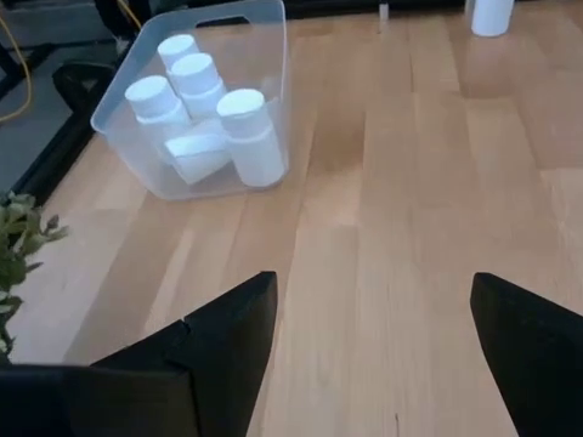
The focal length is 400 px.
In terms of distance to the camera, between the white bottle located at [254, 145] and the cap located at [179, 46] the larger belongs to the cap.
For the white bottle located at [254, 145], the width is four centimetres.
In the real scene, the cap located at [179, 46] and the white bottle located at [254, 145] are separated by fifteen centimetres, point to point.
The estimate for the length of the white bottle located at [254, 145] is eight centimetres.
